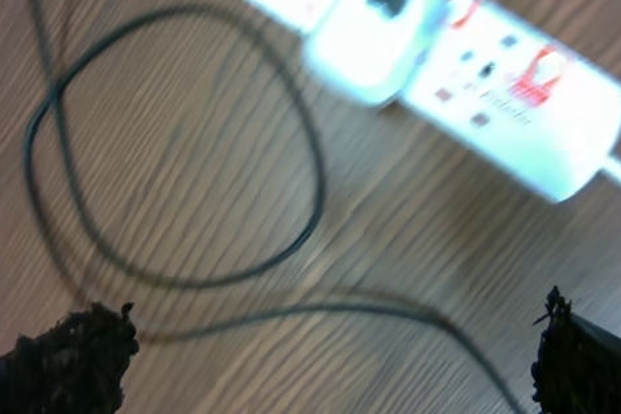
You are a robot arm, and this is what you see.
For the arm to point straight at the strip @ (500, 78), its up/down shift in the gripper's own frame is 2.6 centimeters up.
The TCP, moving up or down in the tool frame to center on the white plug block @ (367, 30), needs to go 4.9 centimeters up.
From the lens, the strip @ (500, 78) is about 21.5 centimeters away.
Seen from the wrist camera, the white plug block @ (367, 30) is offset from the fingertips by 1.2 centimeters right.
The forward offset of the white plug block @ (367, 30) from the gripper's fingertips along the tool axis is 14.3 centimeters.
The strip @ (500, 78) lies to the gripper's right.
